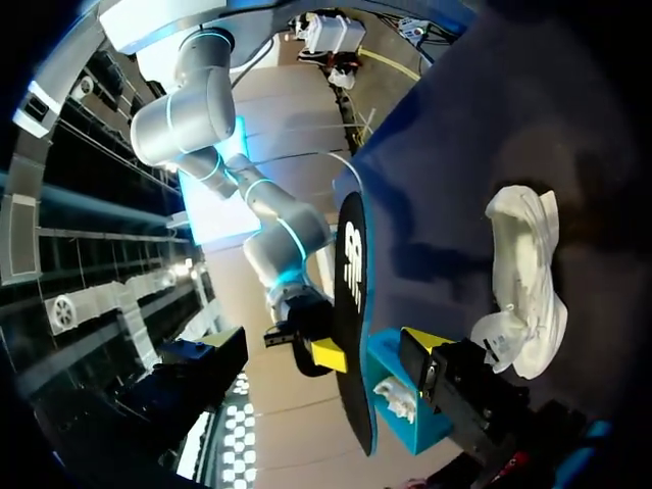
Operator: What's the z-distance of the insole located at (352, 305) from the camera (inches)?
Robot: 5.7 in
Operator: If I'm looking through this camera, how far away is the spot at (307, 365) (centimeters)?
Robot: 26.0 cm
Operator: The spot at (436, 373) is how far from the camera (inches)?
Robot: 2.5 in
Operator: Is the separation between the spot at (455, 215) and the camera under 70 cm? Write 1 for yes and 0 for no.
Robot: 1
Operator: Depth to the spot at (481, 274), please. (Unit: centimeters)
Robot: 32.6 cm
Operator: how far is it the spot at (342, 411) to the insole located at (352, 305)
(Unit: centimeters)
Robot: 241.0 cm
